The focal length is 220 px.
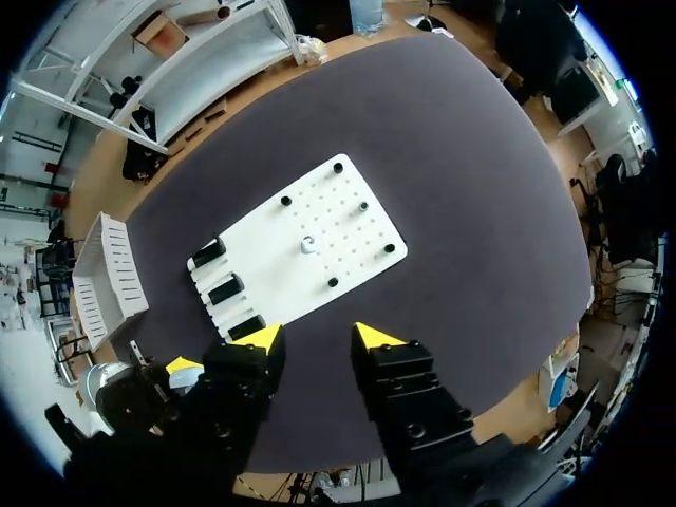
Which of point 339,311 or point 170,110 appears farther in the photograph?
point 170,110

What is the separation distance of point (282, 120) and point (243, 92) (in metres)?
1.28

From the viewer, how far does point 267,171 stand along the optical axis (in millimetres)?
305

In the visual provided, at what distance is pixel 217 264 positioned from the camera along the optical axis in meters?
0.31

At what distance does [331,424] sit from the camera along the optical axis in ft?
0.90

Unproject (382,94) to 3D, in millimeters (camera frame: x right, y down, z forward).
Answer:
(90, -237, 281)

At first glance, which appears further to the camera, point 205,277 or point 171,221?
point 171,221

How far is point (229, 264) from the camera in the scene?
30.2cm

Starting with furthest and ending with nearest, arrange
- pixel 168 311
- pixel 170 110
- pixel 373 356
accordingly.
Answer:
pixel 170 110, pixel 168 311, pixel 373 356

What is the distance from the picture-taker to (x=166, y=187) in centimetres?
34.3

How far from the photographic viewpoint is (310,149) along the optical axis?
0.30 m

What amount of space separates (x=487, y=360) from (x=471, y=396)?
0.227ft

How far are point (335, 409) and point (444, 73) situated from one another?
593mm

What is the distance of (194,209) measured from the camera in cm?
32.5

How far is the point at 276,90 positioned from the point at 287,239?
0.26 metres

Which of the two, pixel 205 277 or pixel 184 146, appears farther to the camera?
pixel 184 146

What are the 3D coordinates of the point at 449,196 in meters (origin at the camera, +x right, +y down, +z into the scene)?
(0.167, -0.067, 0.263)

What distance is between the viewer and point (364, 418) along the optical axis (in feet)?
0.88

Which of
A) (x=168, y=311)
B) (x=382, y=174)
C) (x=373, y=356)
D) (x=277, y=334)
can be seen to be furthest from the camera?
(x=168, y=311)

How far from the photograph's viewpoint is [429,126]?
269 mm

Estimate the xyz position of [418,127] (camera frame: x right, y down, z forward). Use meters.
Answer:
(0.136, -0.174, 0.272)

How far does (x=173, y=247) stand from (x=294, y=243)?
9.14 inches

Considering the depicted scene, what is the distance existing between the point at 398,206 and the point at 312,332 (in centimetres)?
20.1
